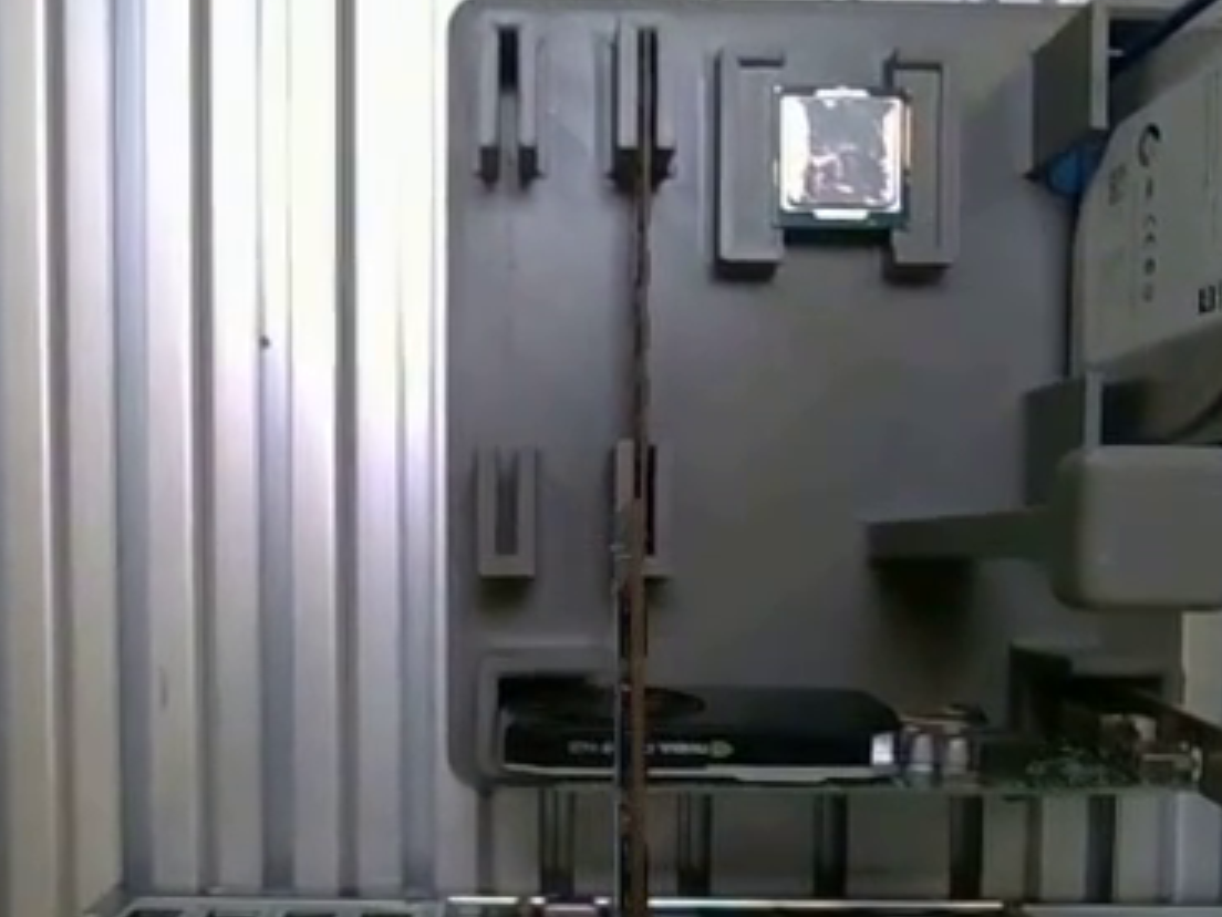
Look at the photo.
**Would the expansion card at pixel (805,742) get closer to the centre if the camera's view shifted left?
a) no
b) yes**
a) no

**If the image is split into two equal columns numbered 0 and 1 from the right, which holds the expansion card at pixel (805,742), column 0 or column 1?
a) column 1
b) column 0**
b) column 0

